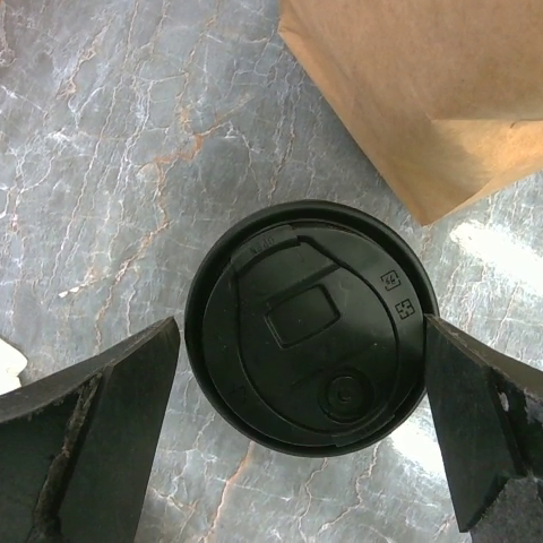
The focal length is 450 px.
> Determine the physical width of the round black lid. Use centimeters. Leave out the unit.
7.9
> Find the distance between the round black lid and the camera. Use centimeters. Leave out the unit.
14.2
